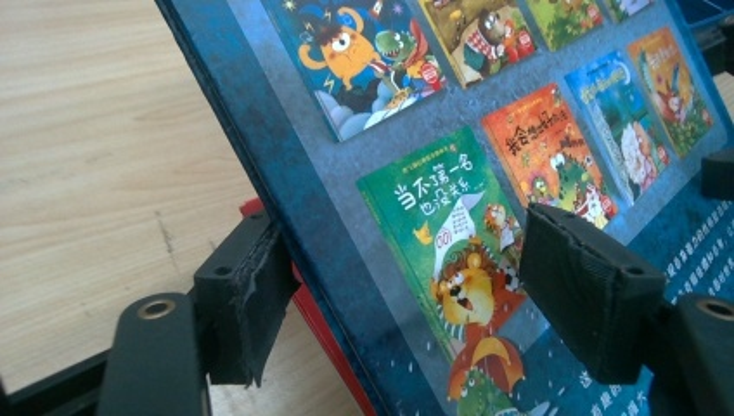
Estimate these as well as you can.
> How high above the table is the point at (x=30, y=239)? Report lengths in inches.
0.0 inches
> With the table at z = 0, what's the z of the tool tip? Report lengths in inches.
4.1 inches
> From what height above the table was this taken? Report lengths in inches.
7.7 inches
